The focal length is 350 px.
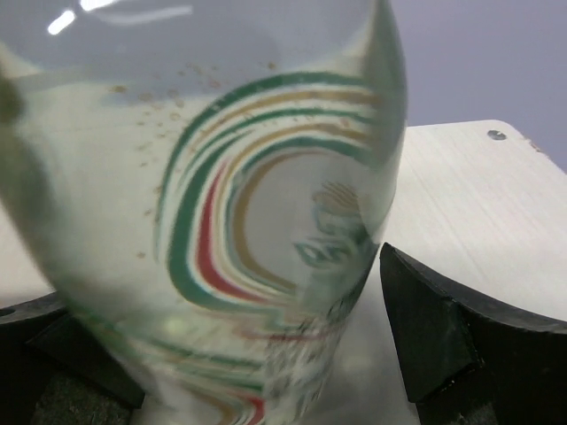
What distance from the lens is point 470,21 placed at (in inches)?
11.11

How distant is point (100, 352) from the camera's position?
90 millimetres

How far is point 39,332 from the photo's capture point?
0.07 meters

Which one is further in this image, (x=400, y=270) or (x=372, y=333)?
(x=372, y=333)

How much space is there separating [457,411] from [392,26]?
290mm

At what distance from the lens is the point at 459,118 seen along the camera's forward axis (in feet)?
1.15

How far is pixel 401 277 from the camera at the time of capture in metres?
0.12

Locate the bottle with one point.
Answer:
(221,177)

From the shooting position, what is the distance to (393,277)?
12.8cm

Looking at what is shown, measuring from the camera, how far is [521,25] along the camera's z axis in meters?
0.29

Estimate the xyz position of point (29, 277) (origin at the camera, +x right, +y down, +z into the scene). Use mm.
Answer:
(-114, 29, 150)

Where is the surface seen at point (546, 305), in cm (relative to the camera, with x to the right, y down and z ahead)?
(11.2, 4.2, 15.1)

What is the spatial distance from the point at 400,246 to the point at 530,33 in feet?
0.84

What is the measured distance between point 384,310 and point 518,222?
99 millimetres

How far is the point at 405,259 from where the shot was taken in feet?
0.40

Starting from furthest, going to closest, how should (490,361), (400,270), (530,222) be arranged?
(530,222), (400,270), (490,361)

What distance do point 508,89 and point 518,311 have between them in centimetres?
32.7

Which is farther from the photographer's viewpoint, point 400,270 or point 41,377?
point 400,270
